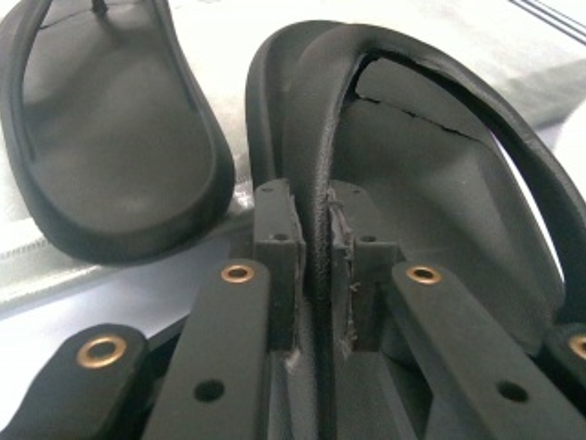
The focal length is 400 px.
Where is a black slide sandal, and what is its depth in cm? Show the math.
Position in the image: (118, 151)
Edge pixels: (12, 161), (197, 82)
Size in pixels = √((197 − 12)² + (161 − 82)²) = 201 px
True size ≈ 9.2 cm
Depth = focal length × true size / size in pixels = 400 × 9.2 / 201 = 18.3 cm
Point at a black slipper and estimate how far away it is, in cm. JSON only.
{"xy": [379, 118], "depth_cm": 19.8}
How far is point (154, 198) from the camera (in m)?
0.16
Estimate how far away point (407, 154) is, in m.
0.19
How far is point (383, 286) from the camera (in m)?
0.08
